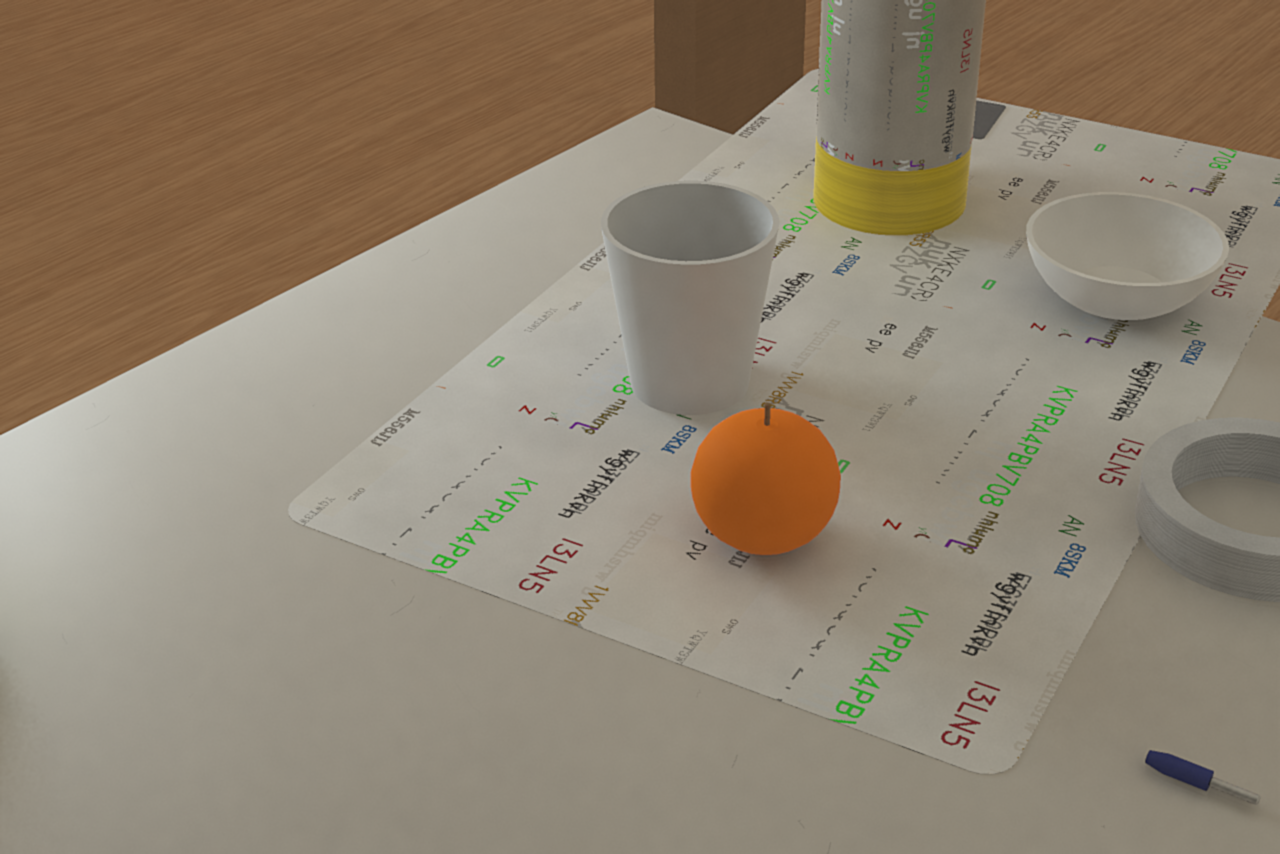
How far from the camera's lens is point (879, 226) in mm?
1004

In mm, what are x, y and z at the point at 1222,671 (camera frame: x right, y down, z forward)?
(229, 96, 707)

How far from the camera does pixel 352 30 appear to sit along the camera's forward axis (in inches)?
112.41

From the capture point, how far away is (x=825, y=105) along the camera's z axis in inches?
39.08

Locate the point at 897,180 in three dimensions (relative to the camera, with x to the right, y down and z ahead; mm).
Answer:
(142, -136, 987)

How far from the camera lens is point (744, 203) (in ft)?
2.818

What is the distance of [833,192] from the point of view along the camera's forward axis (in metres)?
1.011

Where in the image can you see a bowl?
[1125, 253]

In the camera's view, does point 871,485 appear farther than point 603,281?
No

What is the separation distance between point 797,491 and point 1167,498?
0.527 ft

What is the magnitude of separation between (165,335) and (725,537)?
1.470 m

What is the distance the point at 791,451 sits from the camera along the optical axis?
29.10 inches

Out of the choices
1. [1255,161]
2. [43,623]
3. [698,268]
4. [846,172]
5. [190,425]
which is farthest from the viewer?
[1255,161]

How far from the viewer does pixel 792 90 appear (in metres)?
1.172

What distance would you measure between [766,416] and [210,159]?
1.882 metres

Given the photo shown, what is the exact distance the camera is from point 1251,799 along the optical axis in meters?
0.644

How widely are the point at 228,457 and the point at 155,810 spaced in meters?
0.223

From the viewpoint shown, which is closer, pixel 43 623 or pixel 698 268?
pixel 43 623
